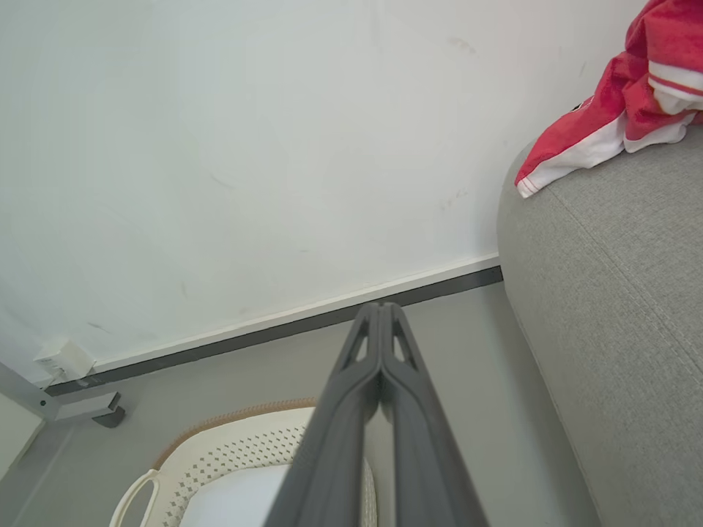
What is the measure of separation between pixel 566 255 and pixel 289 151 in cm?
44.1

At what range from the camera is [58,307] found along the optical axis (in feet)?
2.672

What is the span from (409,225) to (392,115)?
0.187 m

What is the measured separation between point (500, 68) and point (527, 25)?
0.187 feet

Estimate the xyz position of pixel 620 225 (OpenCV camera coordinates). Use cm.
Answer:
(19.8, -2.9, 24.5)

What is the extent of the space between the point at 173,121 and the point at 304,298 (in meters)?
0.380

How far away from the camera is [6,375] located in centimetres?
73.7

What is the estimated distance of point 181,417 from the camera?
0.751m

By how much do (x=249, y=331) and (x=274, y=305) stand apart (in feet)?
0.309

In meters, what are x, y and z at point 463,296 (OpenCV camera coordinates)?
(0.227, 0.067, 0.709)

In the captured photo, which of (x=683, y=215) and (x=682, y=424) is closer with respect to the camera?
(x=682, y=424)

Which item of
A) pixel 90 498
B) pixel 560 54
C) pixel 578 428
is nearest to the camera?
pixel 578 428

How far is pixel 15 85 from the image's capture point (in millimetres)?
555

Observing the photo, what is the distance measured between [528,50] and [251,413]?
0.625 metres

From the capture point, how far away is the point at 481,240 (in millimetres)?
653

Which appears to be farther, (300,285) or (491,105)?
(300,285)

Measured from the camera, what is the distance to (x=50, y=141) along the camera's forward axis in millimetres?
600

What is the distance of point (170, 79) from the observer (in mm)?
537

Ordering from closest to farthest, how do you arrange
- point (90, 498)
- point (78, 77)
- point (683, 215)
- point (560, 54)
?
point (683, 215) → point (560, 54) → point (78, 77) → point (90, 498)

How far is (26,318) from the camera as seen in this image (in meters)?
0.839

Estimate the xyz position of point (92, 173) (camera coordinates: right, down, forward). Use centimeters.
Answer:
(-42.6, -14.7, 62.8)

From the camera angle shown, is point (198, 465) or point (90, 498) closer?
point (198, 465)

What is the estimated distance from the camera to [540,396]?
49.1 centimetres
